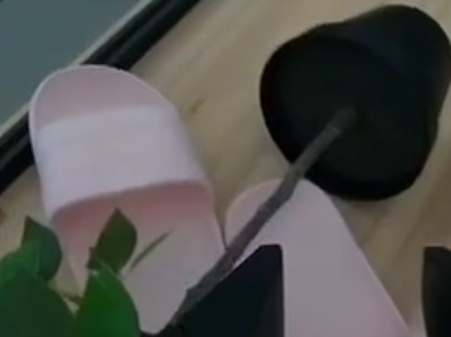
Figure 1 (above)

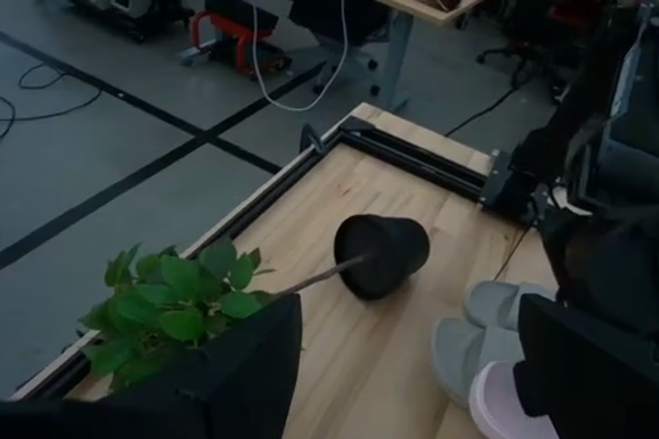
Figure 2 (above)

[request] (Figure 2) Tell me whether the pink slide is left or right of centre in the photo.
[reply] right
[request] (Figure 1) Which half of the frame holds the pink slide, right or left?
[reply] left
